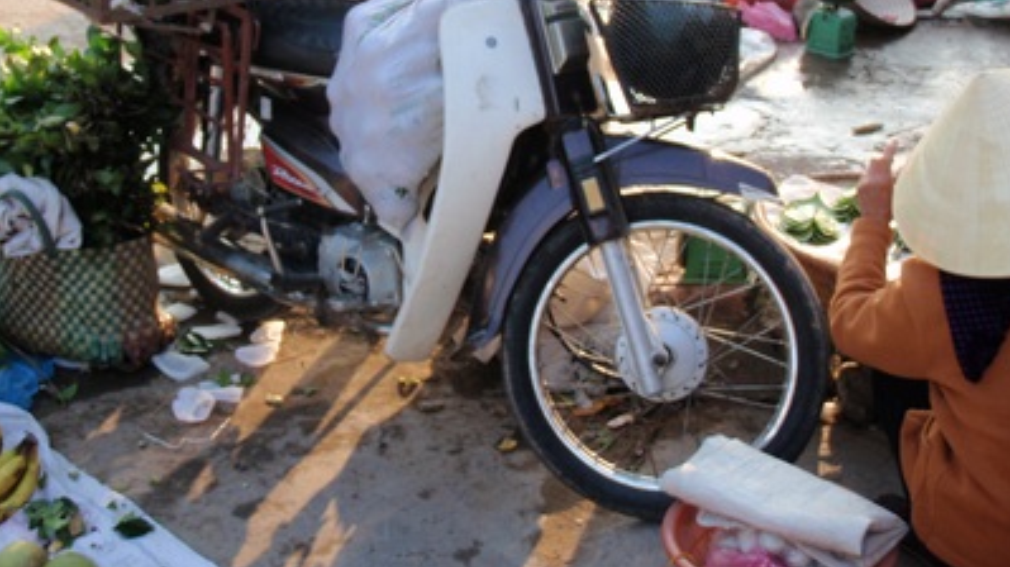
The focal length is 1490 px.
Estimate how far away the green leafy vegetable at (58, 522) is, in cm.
299.2
